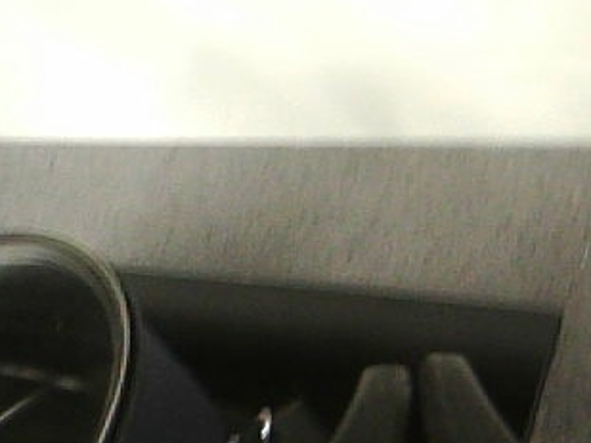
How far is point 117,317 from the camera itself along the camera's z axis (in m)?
0.315

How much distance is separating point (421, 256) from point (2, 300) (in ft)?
0.693

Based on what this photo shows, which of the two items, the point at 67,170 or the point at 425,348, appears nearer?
the point at 425,348

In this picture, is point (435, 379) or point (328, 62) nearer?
point (435, 379)

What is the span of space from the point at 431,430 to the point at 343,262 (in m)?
0.406

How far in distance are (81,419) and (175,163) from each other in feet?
1.114

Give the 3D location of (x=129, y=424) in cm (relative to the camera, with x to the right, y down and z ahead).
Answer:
(-4.8, 6.0, 29.2)

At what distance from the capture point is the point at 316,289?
1.613 ft

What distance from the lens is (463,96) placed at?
490 mm

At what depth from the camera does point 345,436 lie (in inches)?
3.68

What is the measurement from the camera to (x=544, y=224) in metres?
0.458

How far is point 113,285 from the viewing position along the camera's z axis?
0.325m

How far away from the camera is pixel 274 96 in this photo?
556 millimetres

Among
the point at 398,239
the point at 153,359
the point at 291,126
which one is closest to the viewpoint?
the point at 153,359

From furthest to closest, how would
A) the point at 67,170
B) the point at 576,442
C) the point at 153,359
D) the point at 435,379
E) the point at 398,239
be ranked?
the point at 67,170 → the point at 398,239 → the point at 576,442 → the point at 153,359 → the point at 435,379

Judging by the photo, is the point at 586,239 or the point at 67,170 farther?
the point at 67,170

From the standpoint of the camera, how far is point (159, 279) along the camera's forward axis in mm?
550

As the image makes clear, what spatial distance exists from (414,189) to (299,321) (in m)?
0.098

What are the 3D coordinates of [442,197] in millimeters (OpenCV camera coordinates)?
(79, -13, 500)

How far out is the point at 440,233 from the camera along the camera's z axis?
0.483 m

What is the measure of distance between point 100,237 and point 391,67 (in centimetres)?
22.1

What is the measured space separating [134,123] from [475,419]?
0.564 metres

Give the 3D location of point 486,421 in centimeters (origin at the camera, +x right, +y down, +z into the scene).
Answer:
(1.9, 2.0, 9.4)
